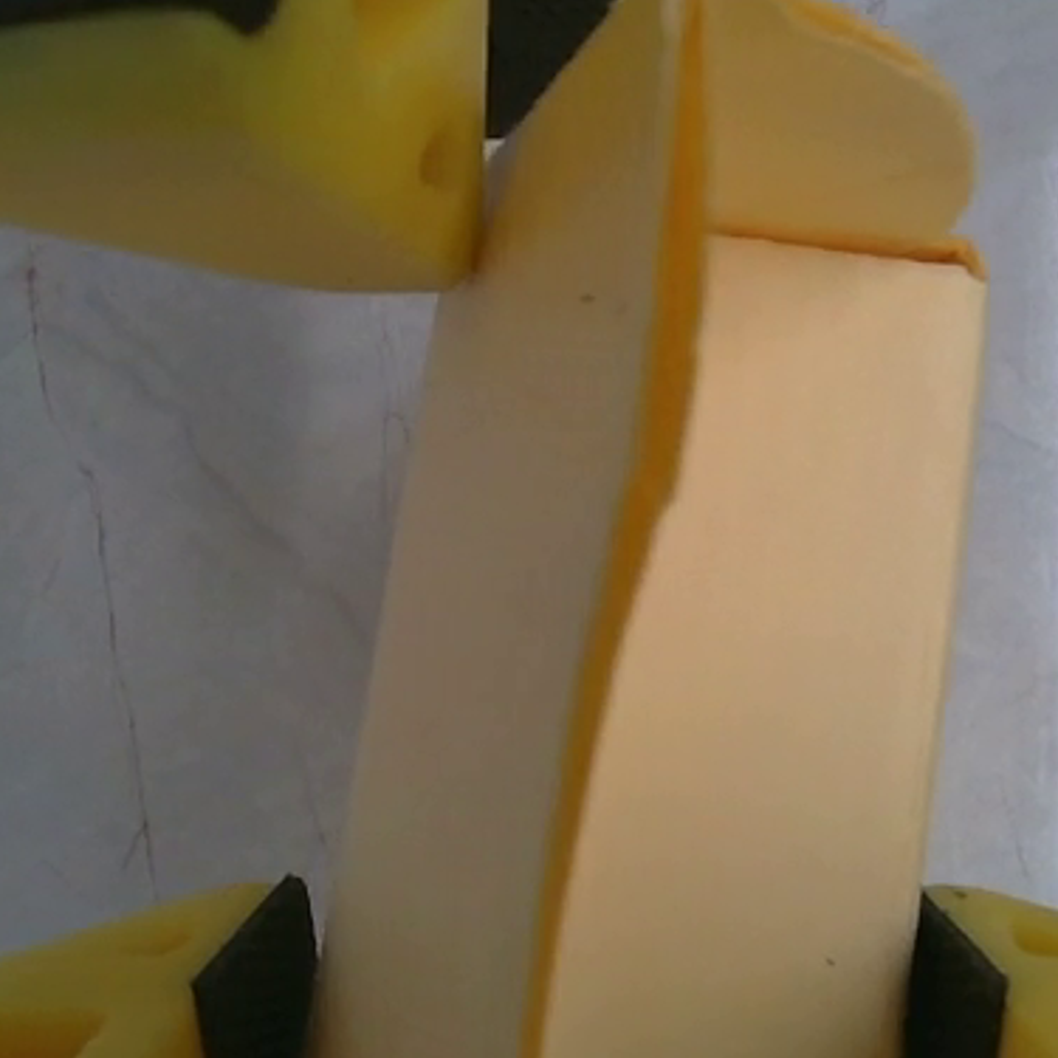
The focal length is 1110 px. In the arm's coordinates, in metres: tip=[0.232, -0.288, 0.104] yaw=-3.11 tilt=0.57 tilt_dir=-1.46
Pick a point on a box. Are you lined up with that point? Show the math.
Box: pixel (664, 692)
Spot straight below the gripper: (600, 945)
Error right in the image ~ 0.005 m
Error up in the image ~ 0.022 m
Image right, in the arm's axes = (cos(yaw), sin(yaw)) = (cos(-3.11), sin(-3.11)) = (-1.000, -0.032)
Image up, in the arm's axes = (-sin(yaw), cos(yaw)) = (0.032, -1.000)
Move = error right * image right + error up * image up = 0.005 * (-1.000, -0.032) + 0.022 * (0.032, -1.000) = (-0.004, -0.022) m
New position = tip + move = (0.232, -0.288) + (-0.004, -0.022) = (0.228, -0.310) m
Length of the move = sqrt((-0.004)**2 + (-0.022)**2) = 0.022 m
Lined up (within 0.02 m)? 0.022 >= 0.02, so no
